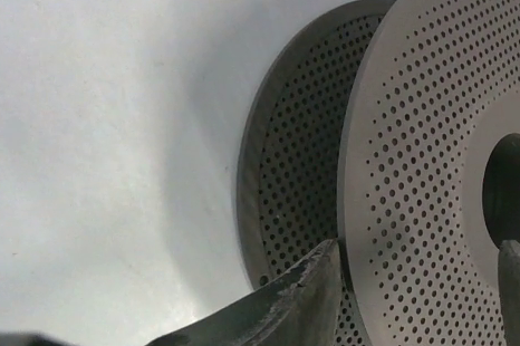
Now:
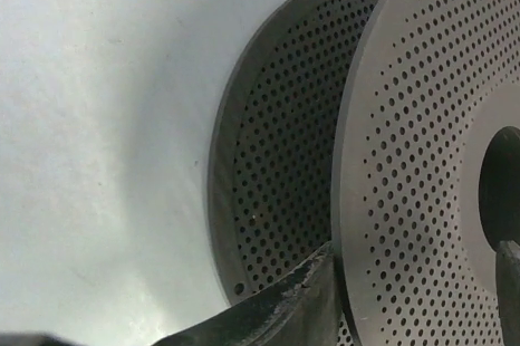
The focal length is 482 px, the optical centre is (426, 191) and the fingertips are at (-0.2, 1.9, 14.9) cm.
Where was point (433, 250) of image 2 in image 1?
[435, 245]
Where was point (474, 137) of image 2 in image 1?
[476, 143]
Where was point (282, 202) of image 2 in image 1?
[304, 204]
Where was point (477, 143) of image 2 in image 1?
[479, 148]
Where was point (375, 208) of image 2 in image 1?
[377, 204]
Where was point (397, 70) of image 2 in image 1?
[399, 82]
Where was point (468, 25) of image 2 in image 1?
[469, 40]
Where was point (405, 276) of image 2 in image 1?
[407, 268]
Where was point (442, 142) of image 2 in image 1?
[443, 146]
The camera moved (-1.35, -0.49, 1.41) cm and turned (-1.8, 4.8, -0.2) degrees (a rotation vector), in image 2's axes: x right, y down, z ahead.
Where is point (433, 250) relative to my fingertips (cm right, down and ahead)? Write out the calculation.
Match in image 1: (435, 245)
Lens distortion: small
Corrected for the turn = (435, 245) rotated by (1.8, -4.8, 0.2) degrees = (394, 230)
Shift in x = 394 - 433 = -39 px
Pixels from centre = 394 - 426 = -32 px
Depth = (focal length * move right - pixels from centre * move ahead) / shift = (482 * (-1.35) - (-32) * 1.41) / (-39) = (-650.7 - (-45.12)) / (-39) = -605.58 / (-39) = 15.5 cm
Right of the camera = (x - centre x) * depth / focal length = (433 - 426) * 15.5 / 482 = 0.2 cm
Down from the camera = (y - centre y) * depth / focal length = (250 - 191) * 15.5 / 482 = 1.9 cm
From the fingertips = (right, down, depth) - fingertips = (0.2, 1.9, 15.5) - (-0.2, 1.9, 14.9) = (0.4, 0.0, 0.6) cm
Between the fingers? yes
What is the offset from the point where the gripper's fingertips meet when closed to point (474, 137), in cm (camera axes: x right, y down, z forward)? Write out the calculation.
Match in image 1: (476, 143)
Lens distortion: small
Corrected for the turn = (476, 143) rotated by (1.8, -4.8, 0.2) degrees = (436, 128)
Shift in x = 436 - 474 = -38 px
Pixels from centre = 436 - 426 = 10 px
Depth = (focal length * move right - pixels from centre * move ahead) / shift = (482 * (-1.35) - 10 * 1.41) / (-38) = (-650.7 - 14.1) / (-38) = -664.8 / (-38) = 17.5 cm
Right of the camera = (x - centre x) * depth / focal length = (474 - 426) * 17.5 / 482 = 1.7 cm
Down from the camera = (y - centre y) * depth / focal length = (137 - 191) * 17.5 / 482 = -2.0 cm
From the fingertips = (right, down, depth) - fingertips = (1.7, -2.0, 17.5) - (-0.2, 1.9, 14.9) = (1.9, -3.9, 2.6) cm
Between the fingers? no
